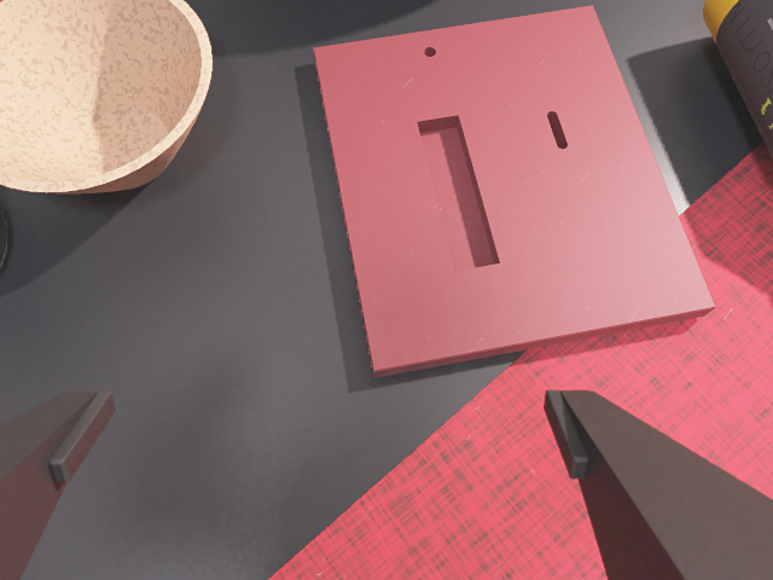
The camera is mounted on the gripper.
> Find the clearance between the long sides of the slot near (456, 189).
around 1.7 centimeters
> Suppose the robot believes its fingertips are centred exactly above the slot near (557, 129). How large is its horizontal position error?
around 15.3 centimeters
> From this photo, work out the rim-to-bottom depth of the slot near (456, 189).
around 0.8 centimeters
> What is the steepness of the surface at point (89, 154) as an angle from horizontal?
around 0 deg
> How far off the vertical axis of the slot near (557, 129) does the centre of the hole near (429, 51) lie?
around 6.5 centimeters
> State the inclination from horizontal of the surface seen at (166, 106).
around 57 deg
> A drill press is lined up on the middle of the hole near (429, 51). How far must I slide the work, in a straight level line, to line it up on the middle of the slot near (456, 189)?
around 6.8 centimeters
